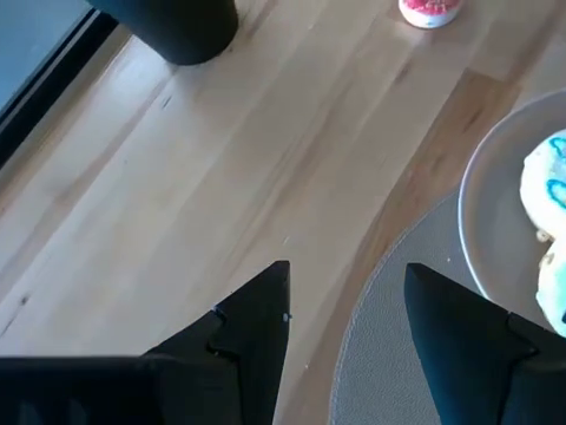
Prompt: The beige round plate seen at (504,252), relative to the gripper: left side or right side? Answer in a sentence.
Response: From the hand's current position, the beige round plate is to the right.

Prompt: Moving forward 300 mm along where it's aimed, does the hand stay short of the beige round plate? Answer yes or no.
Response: no

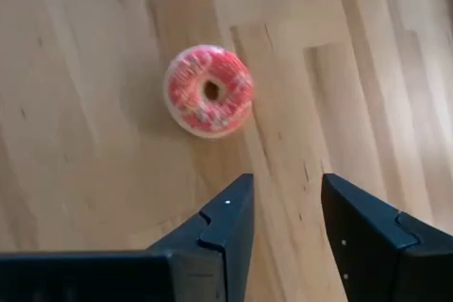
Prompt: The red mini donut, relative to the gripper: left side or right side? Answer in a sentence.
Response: From the hand's current position, the red mini donut is to the left.

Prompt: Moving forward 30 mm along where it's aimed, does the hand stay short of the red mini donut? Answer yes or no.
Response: yes

